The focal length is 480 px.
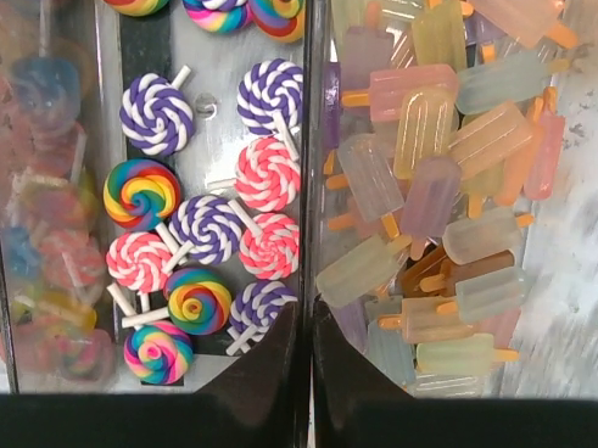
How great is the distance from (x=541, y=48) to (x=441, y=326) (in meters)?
0.095

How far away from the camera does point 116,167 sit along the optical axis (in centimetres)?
17.4

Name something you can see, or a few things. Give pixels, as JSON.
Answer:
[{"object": "thin clear wall", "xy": [313, 136]}]

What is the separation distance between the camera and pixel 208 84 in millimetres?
171

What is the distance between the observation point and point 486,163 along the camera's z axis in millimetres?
147

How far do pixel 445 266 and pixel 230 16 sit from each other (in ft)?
0.349

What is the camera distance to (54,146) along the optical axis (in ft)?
0.537

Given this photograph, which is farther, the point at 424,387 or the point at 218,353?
the point at 218,353

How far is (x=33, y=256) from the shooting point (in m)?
0.160

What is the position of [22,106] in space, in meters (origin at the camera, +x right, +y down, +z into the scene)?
(-0.086, -0.037, 0.153)

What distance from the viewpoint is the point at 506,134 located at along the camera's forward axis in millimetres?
145

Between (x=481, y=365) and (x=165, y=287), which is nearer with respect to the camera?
(x=481, y=365)

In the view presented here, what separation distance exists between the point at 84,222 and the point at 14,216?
0.026m

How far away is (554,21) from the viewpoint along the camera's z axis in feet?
0.486

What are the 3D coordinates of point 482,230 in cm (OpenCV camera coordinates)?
(5.9, 0.2, 15.1)

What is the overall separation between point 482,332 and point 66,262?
14.8 centimetres

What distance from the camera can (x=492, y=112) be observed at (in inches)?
5.67
